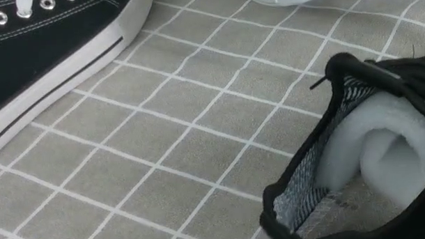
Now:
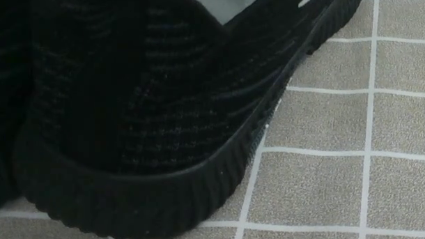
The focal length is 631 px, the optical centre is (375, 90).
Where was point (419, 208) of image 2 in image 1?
out of view
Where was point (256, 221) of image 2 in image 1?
out of view
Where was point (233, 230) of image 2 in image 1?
out of view
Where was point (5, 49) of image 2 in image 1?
out of view
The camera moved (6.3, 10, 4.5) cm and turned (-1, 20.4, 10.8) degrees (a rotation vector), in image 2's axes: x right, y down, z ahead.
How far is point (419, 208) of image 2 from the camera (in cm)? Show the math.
Match in image 1: out of view, so can't triangulate
Depth by eye ≈ 26.3 cm
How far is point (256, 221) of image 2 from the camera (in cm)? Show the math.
Match in image 1: out of view, so can't triangulate
Depth by eye ≈ 25.6 cm
